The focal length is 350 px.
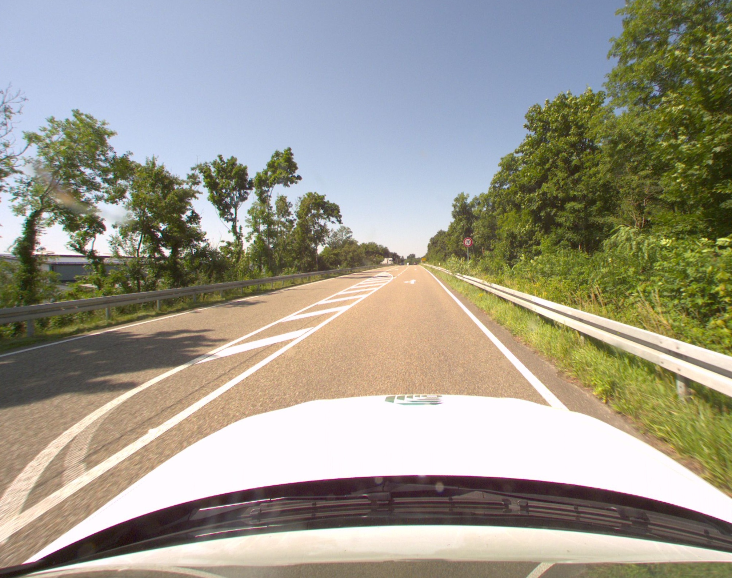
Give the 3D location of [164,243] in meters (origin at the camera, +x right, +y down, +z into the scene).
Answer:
(-10.47, -2.47, 20.02)

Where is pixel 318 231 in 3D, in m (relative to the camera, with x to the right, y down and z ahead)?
(-5.67, -7.18, 44.65)

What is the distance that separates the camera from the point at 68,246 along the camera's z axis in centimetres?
1709

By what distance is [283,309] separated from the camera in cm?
1249

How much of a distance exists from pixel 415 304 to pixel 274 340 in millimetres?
6309

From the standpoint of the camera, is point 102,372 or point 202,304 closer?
point 102,372

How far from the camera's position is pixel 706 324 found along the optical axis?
5253 mm

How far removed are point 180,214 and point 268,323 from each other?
14872mm

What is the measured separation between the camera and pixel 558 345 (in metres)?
4.82

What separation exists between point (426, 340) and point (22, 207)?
1586 cm

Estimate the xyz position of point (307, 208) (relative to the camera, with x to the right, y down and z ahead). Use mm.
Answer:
(-6954, -9902, 44374)

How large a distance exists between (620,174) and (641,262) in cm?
1244

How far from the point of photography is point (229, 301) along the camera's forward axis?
51.9 feet

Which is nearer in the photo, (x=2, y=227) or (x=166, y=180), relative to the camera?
(x=2, y=227)

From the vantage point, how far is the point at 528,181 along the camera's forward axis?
21.1 m

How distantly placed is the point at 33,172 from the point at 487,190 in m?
38.8

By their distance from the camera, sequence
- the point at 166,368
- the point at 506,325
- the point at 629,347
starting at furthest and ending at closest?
the point at 506,325 > the point at 166,368 > the point at 629,347

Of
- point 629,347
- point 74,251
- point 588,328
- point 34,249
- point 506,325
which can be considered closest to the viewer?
point 629,347

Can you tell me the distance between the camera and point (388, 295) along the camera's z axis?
1619 centimetres

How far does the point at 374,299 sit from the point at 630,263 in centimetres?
902

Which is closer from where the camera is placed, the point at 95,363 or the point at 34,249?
the point at 95,363

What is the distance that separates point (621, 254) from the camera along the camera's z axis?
9.19 m

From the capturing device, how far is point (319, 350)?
20.9 ft
